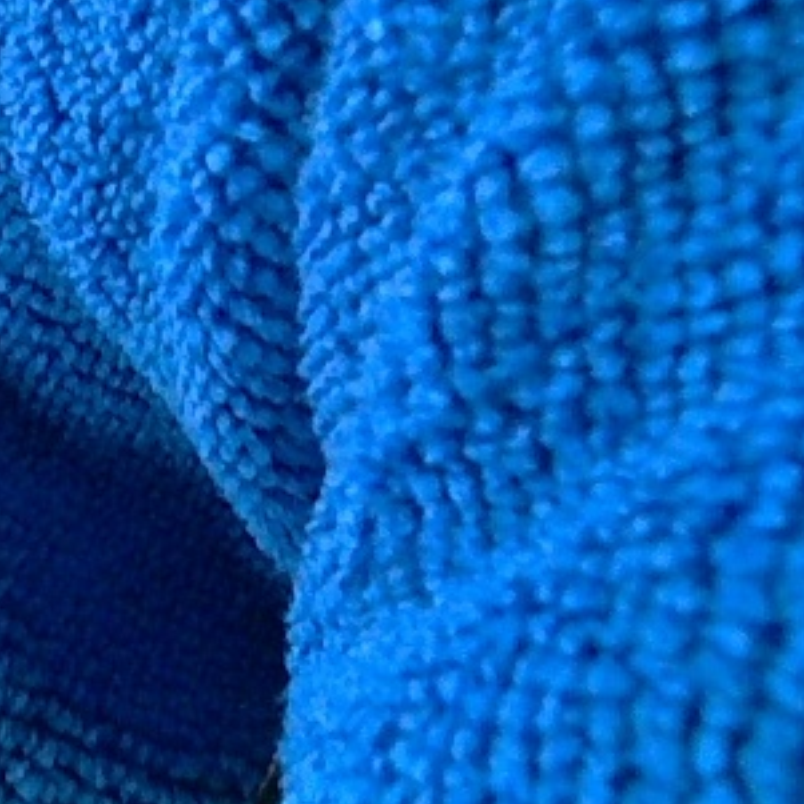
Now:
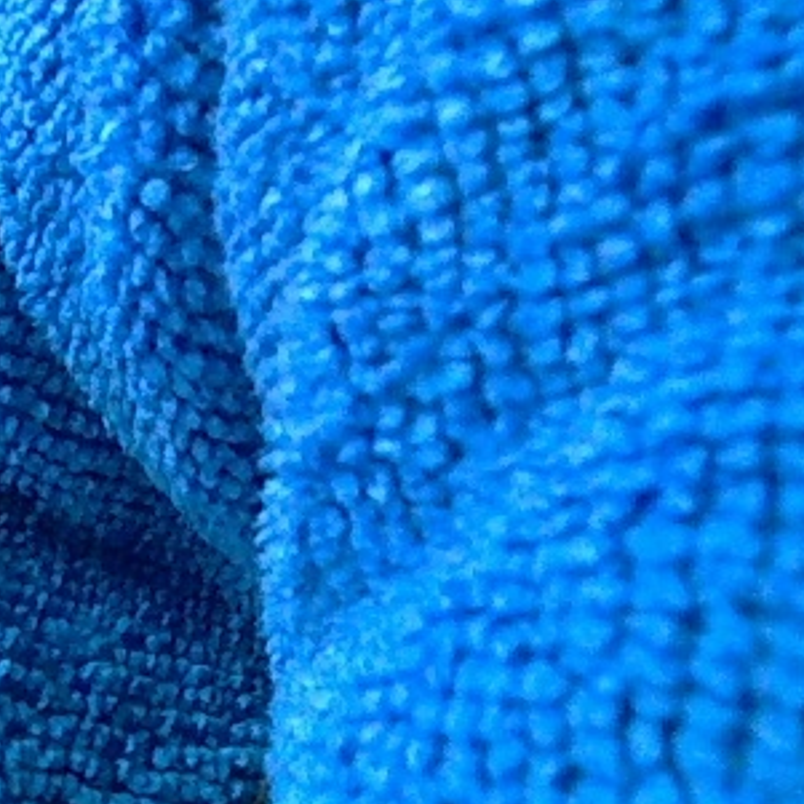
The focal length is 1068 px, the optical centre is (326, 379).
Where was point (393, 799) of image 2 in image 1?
moved
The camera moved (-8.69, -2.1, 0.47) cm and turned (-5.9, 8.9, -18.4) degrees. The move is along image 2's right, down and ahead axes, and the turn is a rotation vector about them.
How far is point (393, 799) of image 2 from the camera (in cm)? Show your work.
In image 1: it moved, so can't triangulate
Depth: about 6.0 cm
